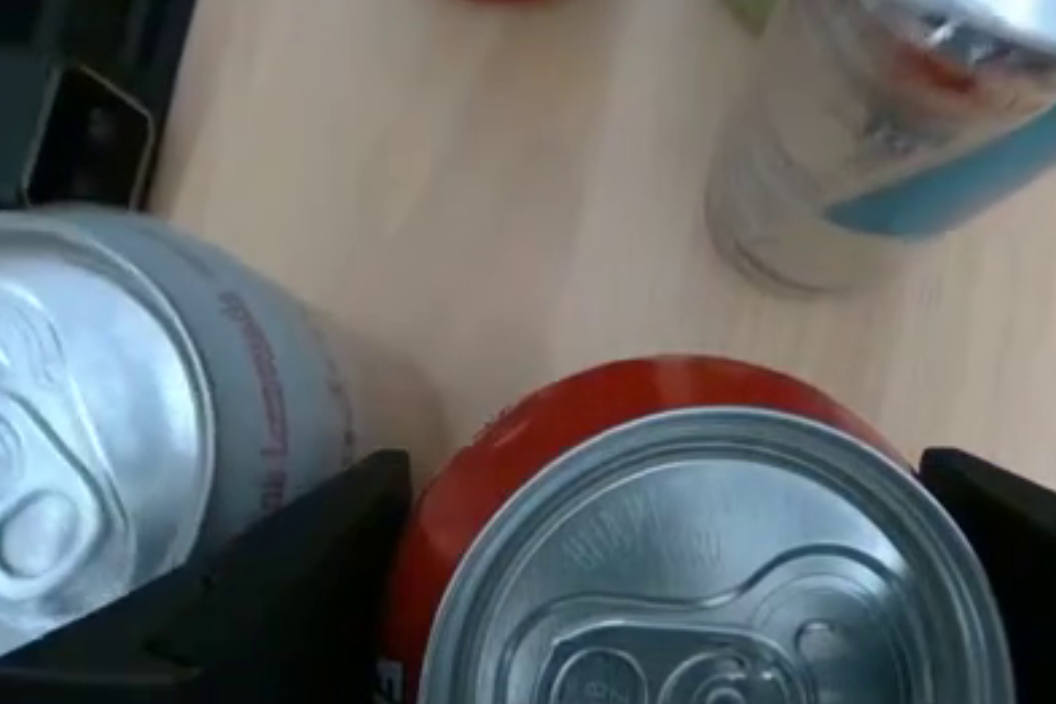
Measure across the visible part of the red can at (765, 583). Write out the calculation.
Actual size ≈ 5.6 cm
Endpoints: (390, 585), (983, 582)
Apparent size = √((983 - 390)² + (585 - 582)²) = 593 px
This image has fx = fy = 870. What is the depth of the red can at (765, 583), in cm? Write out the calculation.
Depth = focal length × actual size / apparent size = 870 × 5.6 / 593 = 8.2 cm
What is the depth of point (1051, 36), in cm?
9.3
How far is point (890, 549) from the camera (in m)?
0.079
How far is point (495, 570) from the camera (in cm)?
7.6
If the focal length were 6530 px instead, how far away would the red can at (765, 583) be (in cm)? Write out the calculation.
Depth = focal length × actual size / apparent size = 6530 × 5.6 / 593 = 61.7 cm
